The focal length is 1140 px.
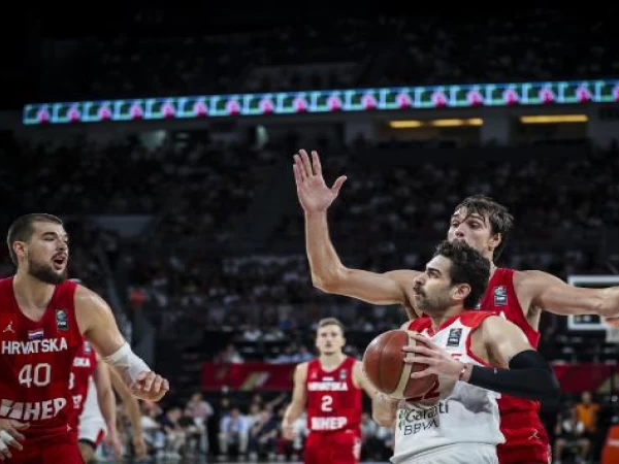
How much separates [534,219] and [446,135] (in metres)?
10.1

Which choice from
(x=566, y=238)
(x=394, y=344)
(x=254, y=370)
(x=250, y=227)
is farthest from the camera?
(x=250, y=227)

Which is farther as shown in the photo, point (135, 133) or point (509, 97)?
point (135, 133)

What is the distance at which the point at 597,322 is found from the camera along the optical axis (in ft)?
63.2

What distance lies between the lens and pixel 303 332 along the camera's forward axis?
83.6 ft

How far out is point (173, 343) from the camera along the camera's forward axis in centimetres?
2672

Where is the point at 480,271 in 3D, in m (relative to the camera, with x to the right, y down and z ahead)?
(0.77, 0.18, 5.14)

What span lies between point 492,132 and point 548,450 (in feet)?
106

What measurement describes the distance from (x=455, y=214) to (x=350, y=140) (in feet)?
105

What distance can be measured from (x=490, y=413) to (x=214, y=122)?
3470 centimetres

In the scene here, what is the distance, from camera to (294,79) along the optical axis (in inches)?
1481

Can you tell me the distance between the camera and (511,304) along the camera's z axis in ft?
20.0

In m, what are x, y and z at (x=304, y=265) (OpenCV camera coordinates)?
(-0.12, 0.88, 30.03)

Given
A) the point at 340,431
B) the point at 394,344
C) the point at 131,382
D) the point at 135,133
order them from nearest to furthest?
1. the point at 394,344
2. the point at 131,382
3. the point at 340,431
4. the point at 135,133

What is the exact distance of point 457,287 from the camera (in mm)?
5116

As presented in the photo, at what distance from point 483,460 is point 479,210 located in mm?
1814

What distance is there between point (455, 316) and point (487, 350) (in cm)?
27

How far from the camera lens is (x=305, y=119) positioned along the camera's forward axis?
38.7 meters

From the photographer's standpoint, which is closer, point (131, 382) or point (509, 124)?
point (131, 382)

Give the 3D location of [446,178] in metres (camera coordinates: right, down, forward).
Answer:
(4.04, -1.57, 33.62)

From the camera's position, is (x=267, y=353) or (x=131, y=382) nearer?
(x=131, y=382)

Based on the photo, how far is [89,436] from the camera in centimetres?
1051

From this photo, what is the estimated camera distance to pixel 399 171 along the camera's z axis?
34.7 metres
